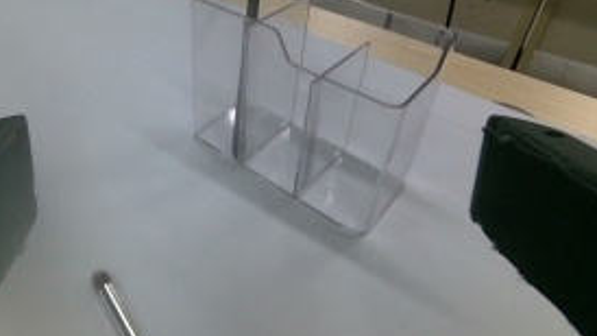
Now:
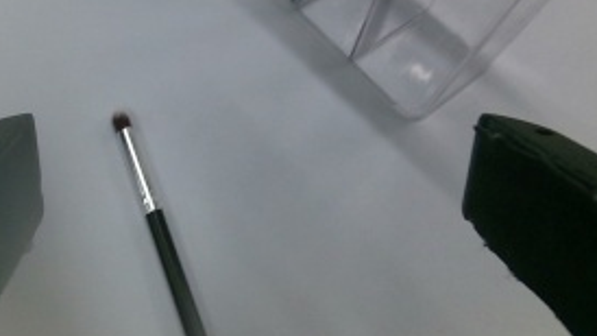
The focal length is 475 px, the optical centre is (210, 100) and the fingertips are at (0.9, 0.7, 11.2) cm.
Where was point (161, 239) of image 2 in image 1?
out of view
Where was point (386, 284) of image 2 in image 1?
out of view
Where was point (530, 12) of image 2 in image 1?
[416, 127]
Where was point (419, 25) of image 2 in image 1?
[340, 162]
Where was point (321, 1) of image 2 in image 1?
[259, 154]
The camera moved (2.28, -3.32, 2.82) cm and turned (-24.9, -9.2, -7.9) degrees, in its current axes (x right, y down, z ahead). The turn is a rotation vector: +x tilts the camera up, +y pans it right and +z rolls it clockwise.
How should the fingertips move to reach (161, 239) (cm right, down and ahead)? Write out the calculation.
Same point in image 1: out of view, so can't triangulate
Depth by eye: about 18.7 cm
Right of the camera = (x - centre x) * depth / focal length = (161 - 210) * 18.7 / 475 = -1.9 cm
Down from the camera = (y - centre y) * depth / focal length = (239 - 100) * 18.7 / 475 = 5.5 cm
From the fingertips = (right, down, depth) - fingertips = (-1.9, 5.5, 18.7) - (0.9, 0.7, 11.2) = (-2.8, 4.8, 7.5) cm
Would the fingertips close on that exact spot? no
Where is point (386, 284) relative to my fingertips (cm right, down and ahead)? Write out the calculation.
Same point in image 1: out of view, so can't triangulate
Depth by eye: about 18.2 cm
Right of the camera = (x - centre x) * depth / focal length = (386 - 210) * 18.2 / 475 = 6.7 cm
Down from the camera = (y - centre y) * depth / focal length = (284 - 100) * 18.2 / 475 = 7.1 cm
From the fingertips = (right, down, depth) - fingertips = (6.7, 7.1, 18.2) - (0.9, 0.7, 11.2) = (5.8, 6.4, 7.0) cm
Would the fingertips close on that exact spot? no
